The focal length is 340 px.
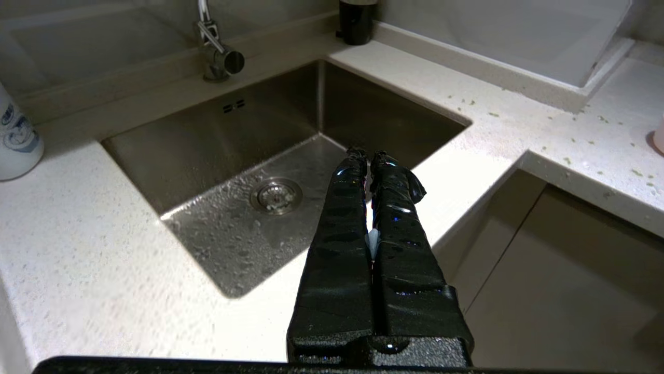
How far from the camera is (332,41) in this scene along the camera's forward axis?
0.844 meters

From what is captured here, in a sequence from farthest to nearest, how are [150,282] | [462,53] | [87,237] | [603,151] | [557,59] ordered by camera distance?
[462,53], [557,59], [603,151], [87,237], [150,282]

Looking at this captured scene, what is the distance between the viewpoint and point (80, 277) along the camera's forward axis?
1.145 feet

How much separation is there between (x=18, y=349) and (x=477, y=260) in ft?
2.453

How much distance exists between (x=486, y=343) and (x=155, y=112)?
0.927 m

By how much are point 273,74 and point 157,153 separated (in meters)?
0.281

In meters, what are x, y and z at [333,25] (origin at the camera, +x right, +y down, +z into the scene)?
(-0.004, -0.423, 0.874)

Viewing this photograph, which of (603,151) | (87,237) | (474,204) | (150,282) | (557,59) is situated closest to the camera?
(150,282)

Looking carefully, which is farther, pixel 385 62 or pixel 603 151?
pixel 385 62

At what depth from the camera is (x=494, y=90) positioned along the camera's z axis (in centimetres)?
68.7

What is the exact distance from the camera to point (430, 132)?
0.668 meters

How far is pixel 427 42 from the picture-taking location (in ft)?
2.496

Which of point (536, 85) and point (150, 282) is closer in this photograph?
point (150, 282)

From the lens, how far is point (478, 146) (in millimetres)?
544

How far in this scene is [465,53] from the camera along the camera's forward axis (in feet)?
2.359

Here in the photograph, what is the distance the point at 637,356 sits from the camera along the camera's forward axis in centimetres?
59.8

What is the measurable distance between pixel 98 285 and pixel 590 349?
82.5 centimetres

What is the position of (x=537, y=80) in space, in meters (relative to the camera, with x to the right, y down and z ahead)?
(0.383, -0.209, 0.645)

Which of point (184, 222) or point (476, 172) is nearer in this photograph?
point (476, 172)

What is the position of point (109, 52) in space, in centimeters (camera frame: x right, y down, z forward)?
(-38.7, -23.7, 57.9)

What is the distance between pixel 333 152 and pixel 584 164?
510 millimetres

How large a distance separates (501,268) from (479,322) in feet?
0.713

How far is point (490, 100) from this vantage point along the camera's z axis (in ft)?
2.157
